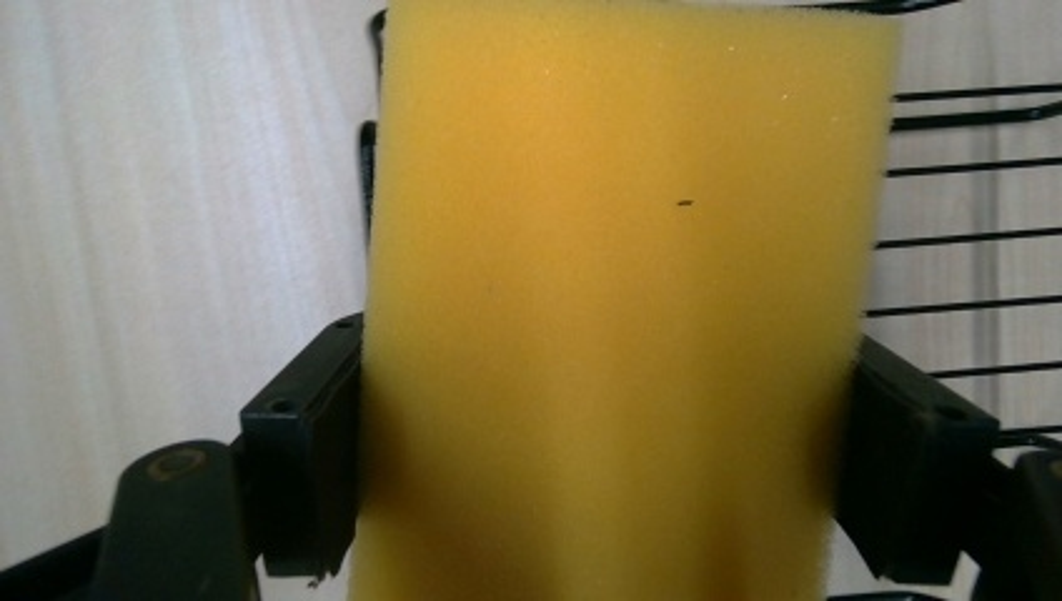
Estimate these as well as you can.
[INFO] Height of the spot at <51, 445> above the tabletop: 0.0 centimetres
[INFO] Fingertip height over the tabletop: 5.8 centimetres
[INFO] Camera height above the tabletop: 16.9 centimetres
